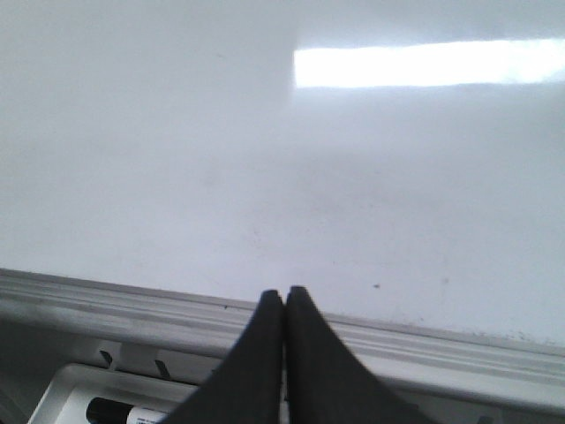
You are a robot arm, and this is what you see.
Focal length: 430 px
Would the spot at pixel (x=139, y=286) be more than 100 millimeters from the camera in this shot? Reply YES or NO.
YES

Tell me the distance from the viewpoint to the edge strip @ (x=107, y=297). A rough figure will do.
19 centimeters

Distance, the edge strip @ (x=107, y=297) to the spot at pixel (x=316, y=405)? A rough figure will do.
15 centimeters

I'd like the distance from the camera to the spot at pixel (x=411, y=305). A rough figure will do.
16 centimeters

